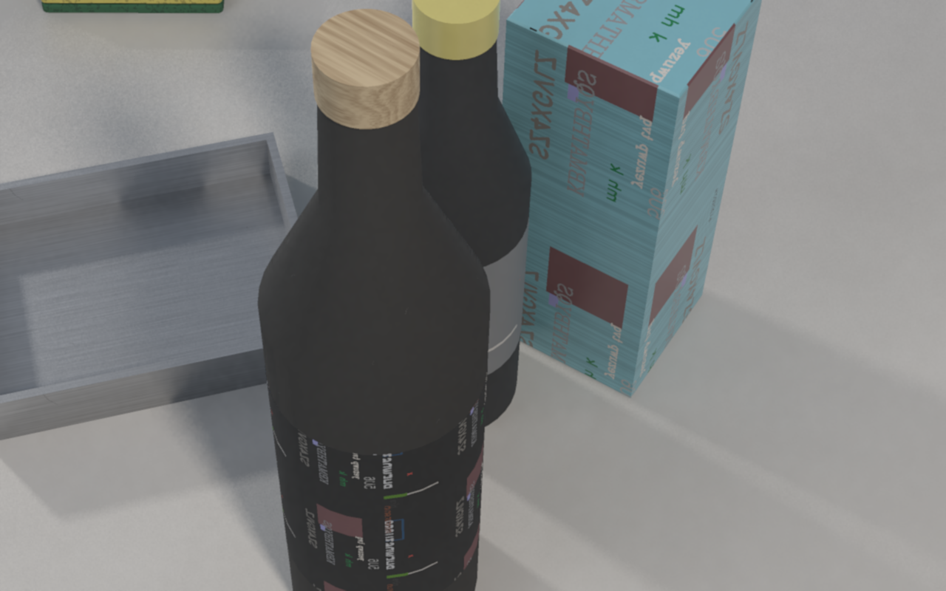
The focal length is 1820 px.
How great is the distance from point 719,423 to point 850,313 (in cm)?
8.8

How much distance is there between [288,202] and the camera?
0.823 m

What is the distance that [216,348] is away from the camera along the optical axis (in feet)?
2.633

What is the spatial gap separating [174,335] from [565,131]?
21.9 cm

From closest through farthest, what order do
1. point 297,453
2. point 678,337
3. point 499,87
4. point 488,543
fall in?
point 297,453
point 488,543
point 678,337
point 499,87

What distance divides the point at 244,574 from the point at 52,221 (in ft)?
0.682

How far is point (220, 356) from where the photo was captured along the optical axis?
2.530 ft

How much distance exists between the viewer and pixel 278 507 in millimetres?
758

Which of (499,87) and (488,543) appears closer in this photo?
(488,543)

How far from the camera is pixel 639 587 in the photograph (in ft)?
2.426

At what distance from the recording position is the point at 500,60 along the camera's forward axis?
916 millimetres

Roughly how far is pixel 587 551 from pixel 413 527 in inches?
5.08

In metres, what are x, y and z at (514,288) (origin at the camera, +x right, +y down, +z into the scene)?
(0.016, -0.003, 0.720)

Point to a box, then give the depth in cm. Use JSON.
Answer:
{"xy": [622, 168], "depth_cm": 68.6}

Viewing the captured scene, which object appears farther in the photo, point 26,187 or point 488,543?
point 26,187

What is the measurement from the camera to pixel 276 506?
75.9 centimetres

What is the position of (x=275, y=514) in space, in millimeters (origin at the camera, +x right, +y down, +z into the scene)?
(-82, 91, 756)

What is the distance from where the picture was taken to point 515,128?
70.6 centimetres
